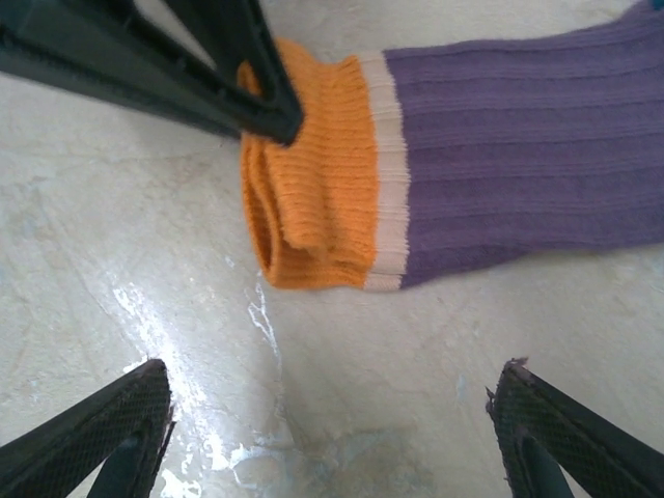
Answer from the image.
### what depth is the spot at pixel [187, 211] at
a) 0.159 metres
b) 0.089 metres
a

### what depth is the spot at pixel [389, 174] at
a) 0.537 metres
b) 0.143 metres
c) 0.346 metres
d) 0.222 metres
b

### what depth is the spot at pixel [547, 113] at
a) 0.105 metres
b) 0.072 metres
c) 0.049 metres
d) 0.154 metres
d

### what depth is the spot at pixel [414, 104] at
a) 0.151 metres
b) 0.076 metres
a

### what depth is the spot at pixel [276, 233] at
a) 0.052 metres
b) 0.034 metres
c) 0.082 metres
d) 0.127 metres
d

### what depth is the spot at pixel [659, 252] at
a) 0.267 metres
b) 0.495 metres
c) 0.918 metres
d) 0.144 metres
d

